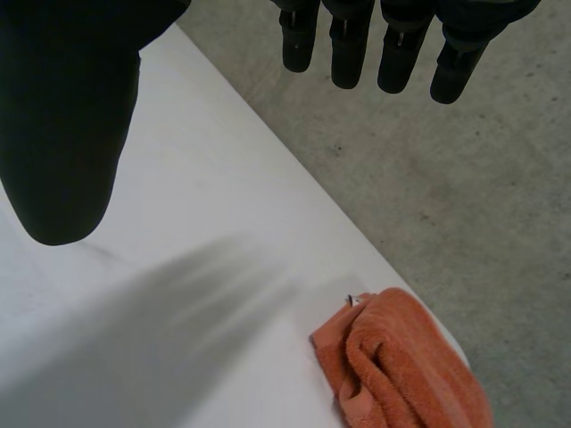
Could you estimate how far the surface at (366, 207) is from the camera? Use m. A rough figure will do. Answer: Around 0.67 meters.
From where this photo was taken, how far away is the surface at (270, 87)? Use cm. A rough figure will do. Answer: Somewhere near 71 centimeters.
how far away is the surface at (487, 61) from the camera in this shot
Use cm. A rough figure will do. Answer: 55 centimeters.
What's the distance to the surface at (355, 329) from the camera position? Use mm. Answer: The camera is 308 millimeters from the surface at (355, 329).
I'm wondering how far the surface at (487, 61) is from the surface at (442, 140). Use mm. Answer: Roughly 135 millimeters.
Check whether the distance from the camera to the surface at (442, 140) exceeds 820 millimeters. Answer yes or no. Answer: no
